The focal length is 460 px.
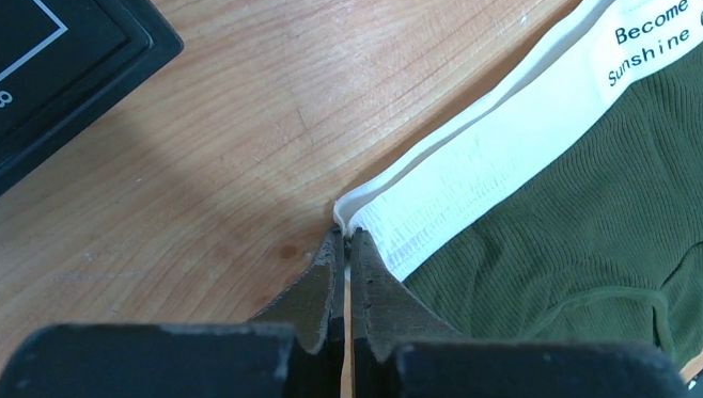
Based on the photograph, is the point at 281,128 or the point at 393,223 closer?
the point at 281,128

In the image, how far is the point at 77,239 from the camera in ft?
0.40

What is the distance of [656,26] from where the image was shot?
15.9 cm

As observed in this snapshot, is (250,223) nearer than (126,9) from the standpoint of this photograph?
No

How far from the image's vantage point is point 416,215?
0.16 meters

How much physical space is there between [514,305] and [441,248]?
5.0cm

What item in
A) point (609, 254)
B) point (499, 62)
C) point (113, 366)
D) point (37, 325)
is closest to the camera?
point (113, 366)

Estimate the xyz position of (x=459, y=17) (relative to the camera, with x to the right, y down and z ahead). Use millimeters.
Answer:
(34, -56, 141)

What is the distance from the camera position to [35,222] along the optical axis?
11.6cm

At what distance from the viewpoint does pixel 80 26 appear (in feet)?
0.28

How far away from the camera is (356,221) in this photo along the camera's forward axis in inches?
5.96

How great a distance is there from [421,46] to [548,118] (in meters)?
0.06

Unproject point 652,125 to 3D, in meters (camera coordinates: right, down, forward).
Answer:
(0.122, -0.030, 0.184)

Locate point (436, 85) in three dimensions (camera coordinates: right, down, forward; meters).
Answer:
(0.027, -0.036, 0.147)

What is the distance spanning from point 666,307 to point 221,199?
0.771 ft

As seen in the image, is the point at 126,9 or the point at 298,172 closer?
the point at 126,9

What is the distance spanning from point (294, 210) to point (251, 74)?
0.04 meters

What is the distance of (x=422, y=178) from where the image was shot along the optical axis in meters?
0.16

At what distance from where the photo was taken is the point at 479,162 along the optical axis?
161mm

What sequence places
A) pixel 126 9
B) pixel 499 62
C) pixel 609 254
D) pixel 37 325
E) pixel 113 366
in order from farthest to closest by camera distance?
pixel 609 254 > pixel 499 62 > pixel 37 325 > pixel 126 9 > pixel 113 366

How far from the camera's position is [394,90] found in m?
0.14

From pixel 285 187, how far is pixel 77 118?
0.06 meters
